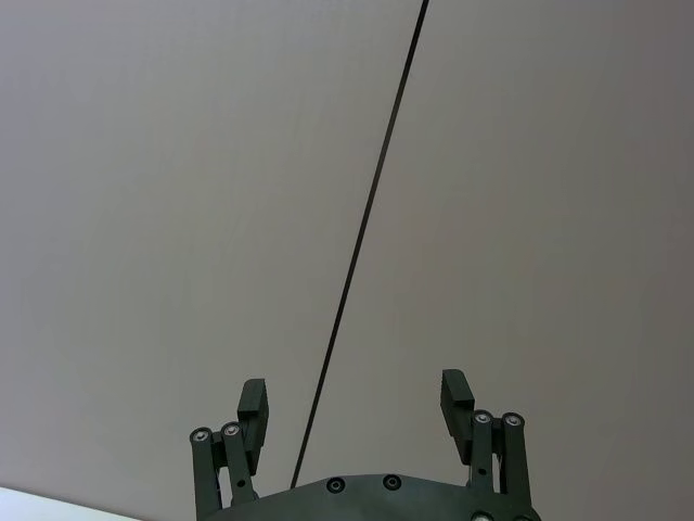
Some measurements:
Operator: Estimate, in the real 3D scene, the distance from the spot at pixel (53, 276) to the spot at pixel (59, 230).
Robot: Approximately 38mm.
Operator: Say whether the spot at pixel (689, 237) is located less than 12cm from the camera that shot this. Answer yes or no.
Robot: No.
